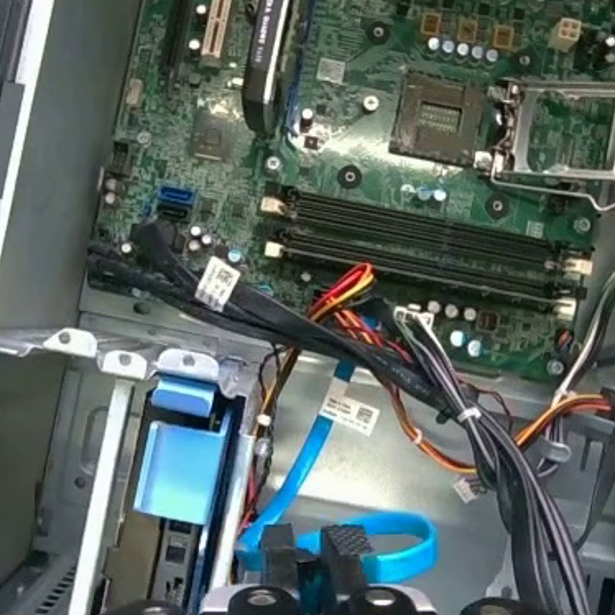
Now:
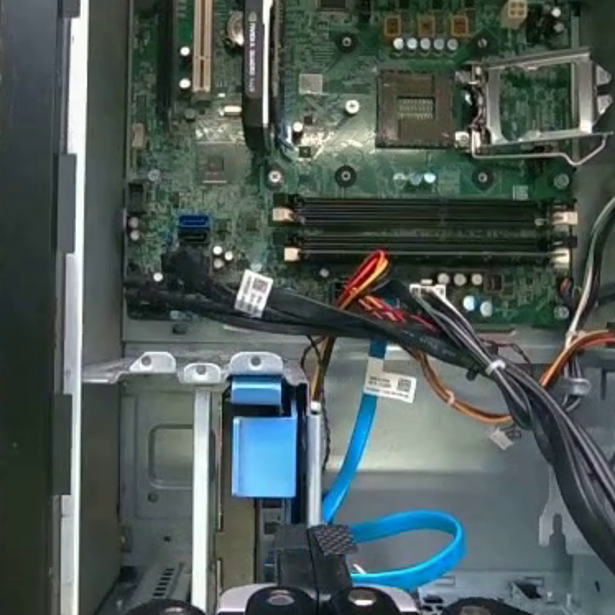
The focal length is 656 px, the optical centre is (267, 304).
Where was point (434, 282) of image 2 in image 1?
[423, 308]
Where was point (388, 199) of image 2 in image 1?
[391, 210]
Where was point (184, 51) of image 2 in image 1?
[201, 10]
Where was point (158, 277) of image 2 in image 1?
[127, 248]
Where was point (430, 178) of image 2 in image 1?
[440, 195]
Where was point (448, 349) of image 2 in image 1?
[421, 385]
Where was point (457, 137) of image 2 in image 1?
[478, 157]
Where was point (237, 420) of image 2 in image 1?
[156, 425]
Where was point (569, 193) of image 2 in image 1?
[588, 239]
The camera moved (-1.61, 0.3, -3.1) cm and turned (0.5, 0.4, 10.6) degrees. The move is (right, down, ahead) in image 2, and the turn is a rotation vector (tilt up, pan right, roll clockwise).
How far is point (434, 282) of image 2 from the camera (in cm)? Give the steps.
Match in image 1: (423, 308)
Lens distortion: small
Corrected for the turn = (423, 308) rotated by (-0.5, -0.4, -10.6) degrees = (417, 285)
Shift in x = 417 − 434 = -17 px
Pixels from centre = 417 − 267 = 150 px
Depth = (focal length × move right − pixels from centre × move ahead) ÷ shift = (656 × (-1.61) − 150 × (-3.1)) ÷ (-17) = (-1056.16 − (-465)) ÷ (-17) = -591.16 ÷ (-17) = 34.8 cm
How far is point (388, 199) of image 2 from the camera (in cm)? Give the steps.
Match in image 1: (391, 210)
Lens distortion: small
Corrected for the turn = (391, 210) rotated by (-0.5, -0.4, -10.6) degrees = (367, 195)
Shift in x = 367 − 388 = -21 px
Pixels from centre = 367 − 267 = 100 px
Depth = (focal length × move right − pixels from centre × move ahead) ÷ shift = (656 × (-1.61) − 100 × (-3.1)) ÷ (-21) = (-1056.16 − (-310)) ÷ (-21) = -746.16 ÷ (-21) = 35.5 cm
